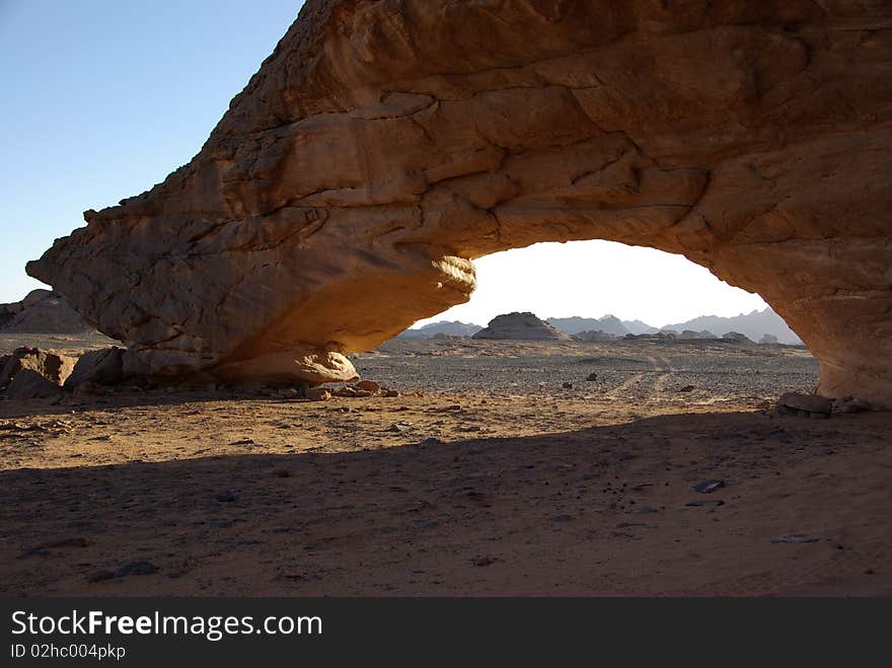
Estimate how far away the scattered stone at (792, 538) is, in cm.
376.8
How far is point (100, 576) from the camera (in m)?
3.816
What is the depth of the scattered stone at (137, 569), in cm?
393.8
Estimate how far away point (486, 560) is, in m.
3.951
